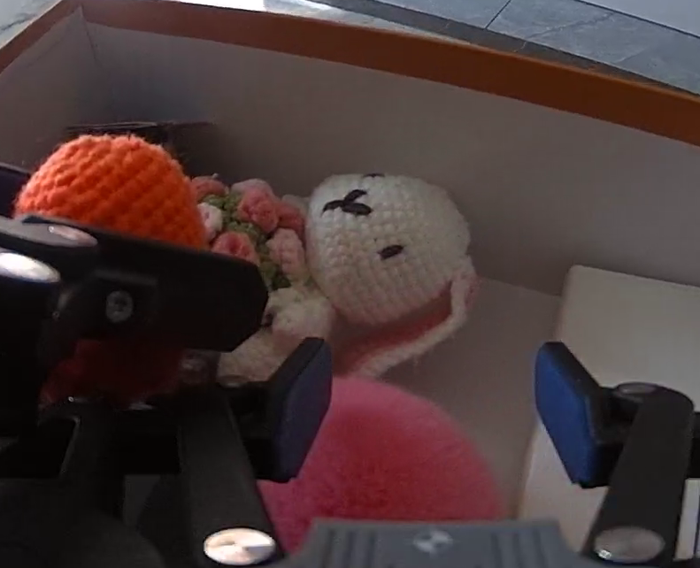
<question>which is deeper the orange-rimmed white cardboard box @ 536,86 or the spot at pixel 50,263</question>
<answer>the orange-rimmed white cardboard box @ 536,86</answer>
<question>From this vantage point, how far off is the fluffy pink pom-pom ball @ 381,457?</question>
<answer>16.4cm</answer>
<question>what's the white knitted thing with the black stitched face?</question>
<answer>a crocheted bunny toy</answer>
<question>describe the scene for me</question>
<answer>A black gripper with blue fingertip pads is reaching into a box with pale inner walls and an orange-brown rim. Inside are a white crocheted toy with pink and green flowers, a fuzzy pink ball and something orange and knitted. A plain white object sits on the right, and grey tiled floor shows beyond the box.</answer>
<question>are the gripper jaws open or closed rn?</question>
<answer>The jaws are open.</answer>
